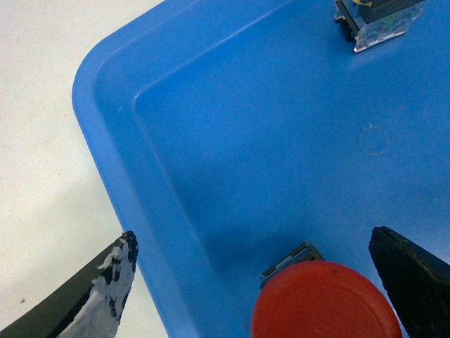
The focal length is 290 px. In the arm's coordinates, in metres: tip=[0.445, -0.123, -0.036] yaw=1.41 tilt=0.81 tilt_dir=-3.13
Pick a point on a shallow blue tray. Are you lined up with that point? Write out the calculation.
Shallow blue tray: at (211, 126)
Spot straight below the gripper: (266, 243)
Gap right in the picture ≈ -0.028 m
Gap up in the picture ≈ 0.067 m
Picture right, in the arm's axes = (cos(yaw), sin(yaw)) = (cos(1.41), sin(1.41)) = (0.160, 0.987)
Picture up, in the arm's axes = (-sin(yaw), cos(yaw)) = (-0.987, 0.160)
Move = gap right × picture right + gap up × picture up = -0.028 × (0.160, 0.987) + 0.067 × (-0.987, 0.160) = (-0.071, -0.017) m
New position = tip + move = (0.445, -0.123) + (-0.071, -0.017) = (0.374, -0.140) m
Distance to move = √((-0.071)² + (-0.017)²) = 0.073 m
Lined up (within 0.02 m)? 0.073 ≥ 0.02, so no
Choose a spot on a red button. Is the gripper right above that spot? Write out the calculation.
Red button: at (320, 301)
Spot straight below the gripper: (266, 243)
Gap right in the picture ≈ 0.018 m
Gap up in the picture ≈ -0.015 m
Picture right, in the arm's axes = (cos(yaw), sin(yaw)) = (cos(1.41), sin(1.41)) = (0.160, 0.987)
Picture up, in the arm's axes = (-sin(yaw), cos(yaw)) = (-0.987, 0.160)
Move = gap right × picture right + gap up × picture up = 0.018 × (0.160, 0.987) + (-0.015) × (-0.987, 0.160) = (0.018, 0.015) m
New position = tip + move = (0.445, -0.123) + (0.018, 0.015) = (0.463, -0.108) m
Distance to move = √(0.018² + 0.015²) = 0.023 m
Lined up (within 0.02 m)? 0.023 ≥ 0.02, so no
